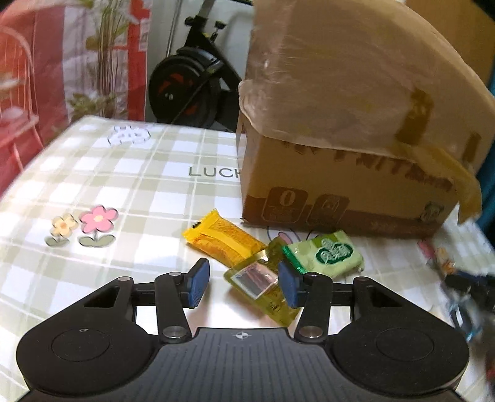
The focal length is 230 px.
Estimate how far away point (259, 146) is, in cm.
16.5
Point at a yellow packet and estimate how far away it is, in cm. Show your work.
Location: (215, 236)
Edge pixels: (212, 257), (235, 225)
Apparent size = sqrt((235 - 212)^2 + (257 - 225)^2) = 39 px
Physical size: about 3.5 cm
Depth = focal length * physical size / apparent size = 230 * 3.5 / 39 = 20.6 cm
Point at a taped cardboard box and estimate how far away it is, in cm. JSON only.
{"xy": [293, 186], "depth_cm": 18.9}
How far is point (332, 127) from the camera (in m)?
0.14
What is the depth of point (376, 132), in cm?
14.4
